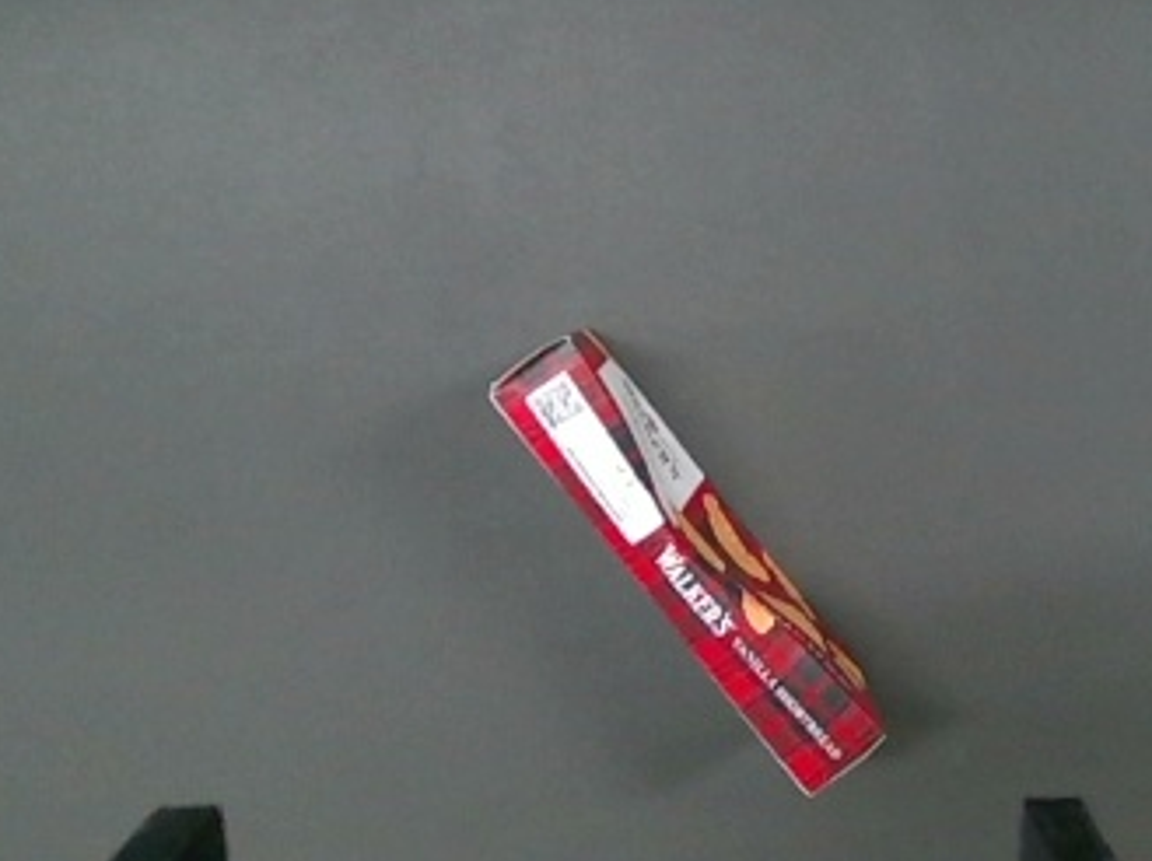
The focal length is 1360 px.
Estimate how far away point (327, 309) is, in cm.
64.2
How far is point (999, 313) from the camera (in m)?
0.64
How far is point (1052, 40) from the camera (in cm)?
63.0
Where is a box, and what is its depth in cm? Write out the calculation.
Location: (576, 407)
Edges: (534, 356), (857, 761)
Size in pixels = sqrt((857 - 534)^2 + (761 - 356)^2) = 518 px
Actual size: about 21.3 cm
Depth = focal length * actual size / size in pixels = 1360 * 21.3 / 518 = 55.9 cm
